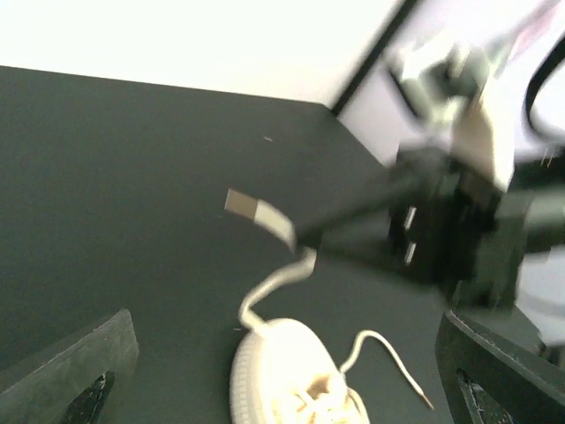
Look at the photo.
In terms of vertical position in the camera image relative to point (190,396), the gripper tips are further up.
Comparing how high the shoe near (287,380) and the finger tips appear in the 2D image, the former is lower.
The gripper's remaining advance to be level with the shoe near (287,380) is 133mm.
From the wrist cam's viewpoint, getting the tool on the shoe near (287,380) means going down.
